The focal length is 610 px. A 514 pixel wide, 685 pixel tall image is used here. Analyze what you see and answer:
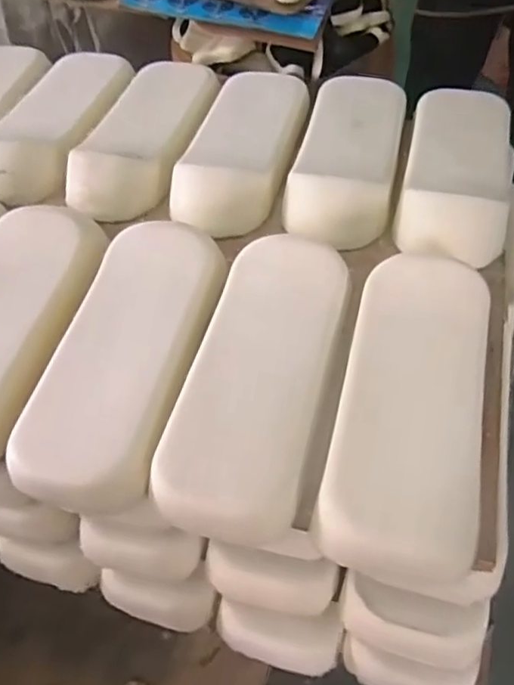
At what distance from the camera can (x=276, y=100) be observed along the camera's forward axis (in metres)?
1.04

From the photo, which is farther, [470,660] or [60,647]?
[60,647]

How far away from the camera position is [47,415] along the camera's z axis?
68.6 cm

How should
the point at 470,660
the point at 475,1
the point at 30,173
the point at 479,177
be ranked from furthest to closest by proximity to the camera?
the point at 475,1 > the point at 30,173 > the point at 479,177 > the point at 470,660

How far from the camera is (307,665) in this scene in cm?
77.2

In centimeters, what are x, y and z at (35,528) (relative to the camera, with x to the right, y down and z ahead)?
(-28.5, 24.0, 79.5)

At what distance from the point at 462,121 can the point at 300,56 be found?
18.77 inches

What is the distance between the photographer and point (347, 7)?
1.35 metres

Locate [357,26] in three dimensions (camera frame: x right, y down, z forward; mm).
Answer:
(220, -695, 1310)

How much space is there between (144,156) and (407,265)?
0.48 metres

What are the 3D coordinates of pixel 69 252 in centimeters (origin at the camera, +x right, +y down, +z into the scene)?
(-25.5, -12.2, 82.7)

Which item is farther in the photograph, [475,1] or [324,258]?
[475,1]

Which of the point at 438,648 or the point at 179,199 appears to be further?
the point at 179,199

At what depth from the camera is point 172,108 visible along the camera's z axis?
1061 millimetres

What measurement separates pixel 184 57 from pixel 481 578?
127.0 centimetres

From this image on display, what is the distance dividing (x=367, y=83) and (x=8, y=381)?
0.77 m

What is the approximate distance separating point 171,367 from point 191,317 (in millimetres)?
77

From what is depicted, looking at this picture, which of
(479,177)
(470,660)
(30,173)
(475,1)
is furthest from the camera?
(475,1)

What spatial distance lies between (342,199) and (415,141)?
0.682ft

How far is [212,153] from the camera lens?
939 millimetres

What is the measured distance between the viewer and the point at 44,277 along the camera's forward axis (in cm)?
80.4

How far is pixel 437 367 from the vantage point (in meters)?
0.68

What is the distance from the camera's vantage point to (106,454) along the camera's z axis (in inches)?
25.70
